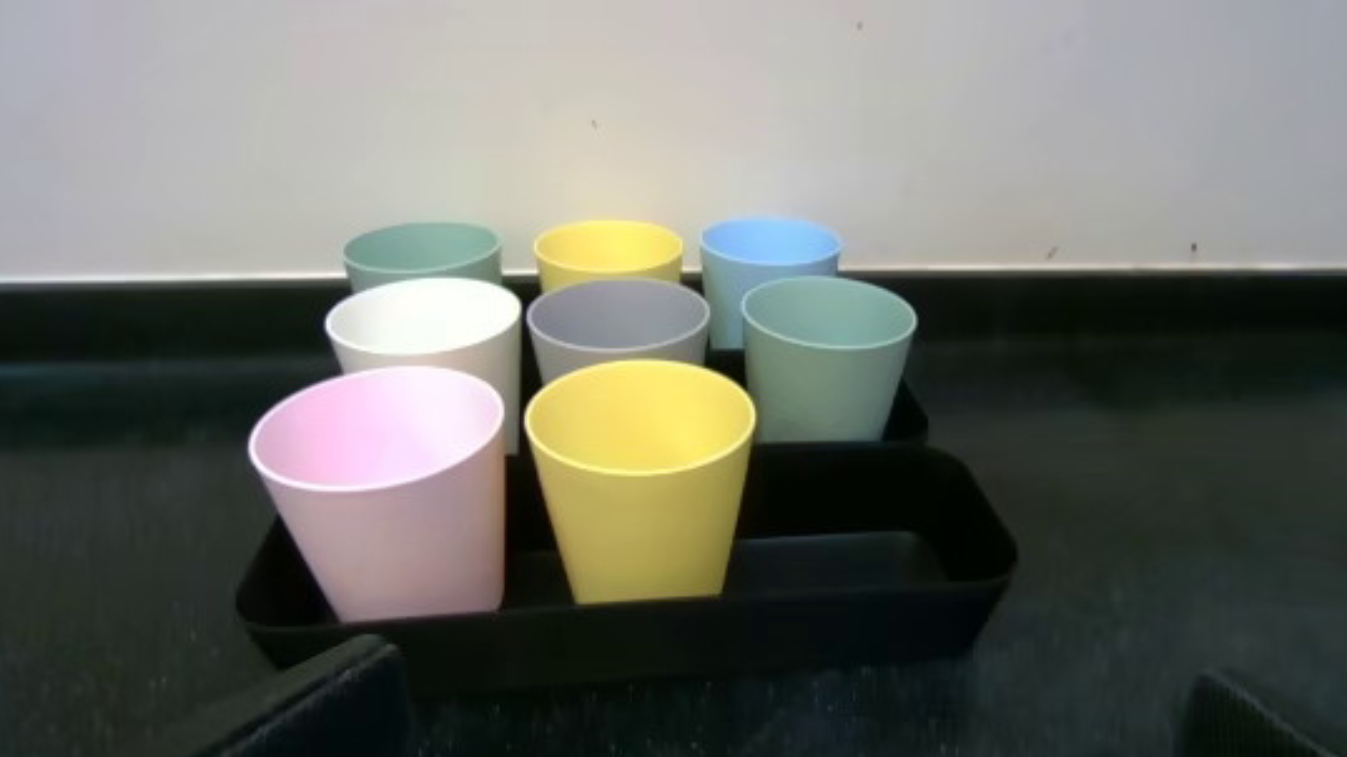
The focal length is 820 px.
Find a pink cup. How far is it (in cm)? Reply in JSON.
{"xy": [380, 447], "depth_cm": 28.6}
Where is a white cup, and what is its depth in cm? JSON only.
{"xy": [420, 322], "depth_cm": 35.1}
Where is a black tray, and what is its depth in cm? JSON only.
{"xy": [876, 555], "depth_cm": 34.4}
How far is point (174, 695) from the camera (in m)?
0.271
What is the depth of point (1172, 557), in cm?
35.5
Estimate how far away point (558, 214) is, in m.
0.452
